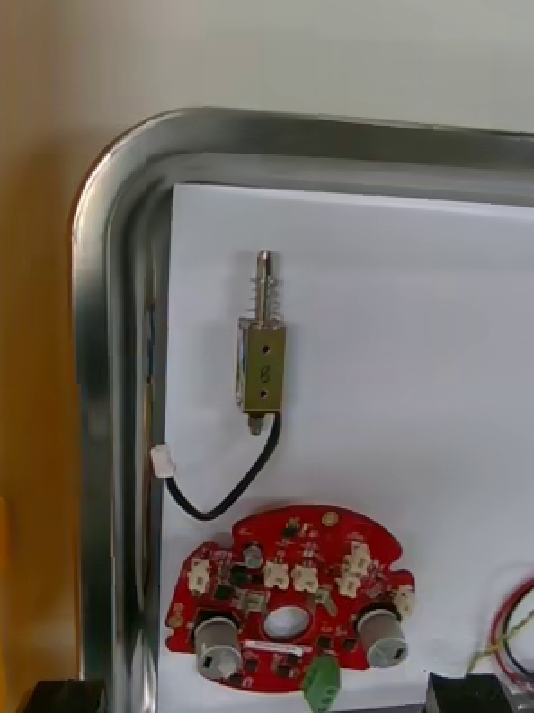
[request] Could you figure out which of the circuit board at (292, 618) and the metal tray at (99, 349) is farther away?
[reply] circuit board
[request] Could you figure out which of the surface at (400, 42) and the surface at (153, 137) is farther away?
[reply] surface at (400, 42)
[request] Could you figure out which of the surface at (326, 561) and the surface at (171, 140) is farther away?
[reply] surface at (326, 561)
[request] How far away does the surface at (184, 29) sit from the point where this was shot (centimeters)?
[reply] 21.8
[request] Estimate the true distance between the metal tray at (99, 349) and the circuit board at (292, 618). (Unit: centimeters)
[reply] 13.4
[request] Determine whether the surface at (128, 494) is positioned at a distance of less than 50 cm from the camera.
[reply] yes
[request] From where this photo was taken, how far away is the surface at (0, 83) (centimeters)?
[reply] 21.0
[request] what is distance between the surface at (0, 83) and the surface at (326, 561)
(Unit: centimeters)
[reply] 19.1
